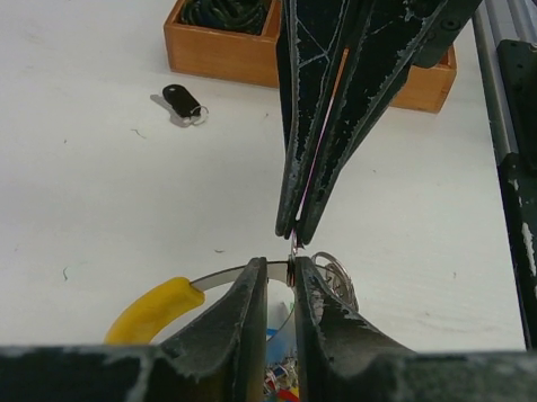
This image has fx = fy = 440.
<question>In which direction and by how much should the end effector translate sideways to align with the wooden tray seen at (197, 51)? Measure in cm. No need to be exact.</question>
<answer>Left: 8 cm.</answer>
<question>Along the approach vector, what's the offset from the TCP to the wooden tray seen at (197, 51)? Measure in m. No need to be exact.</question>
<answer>Approx. 0.28 m.</answer>
